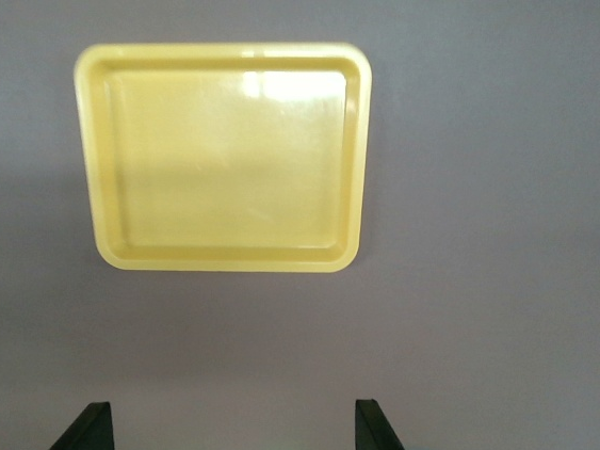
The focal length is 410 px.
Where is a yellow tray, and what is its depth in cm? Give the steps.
Position in the image: (227, 160)
Opposite edges: (84, 157), (365, 157)
Span in the image = 365 - 84 = 281 px
True span ~ 33.3 cm
Distance = focal length * true span / span in the image = 410 * 33.3 / 281 = 48.6 cm
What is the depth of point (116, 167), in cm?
52.1
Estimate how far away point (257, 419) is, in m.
0.638
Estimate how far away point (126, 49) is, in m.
0.452
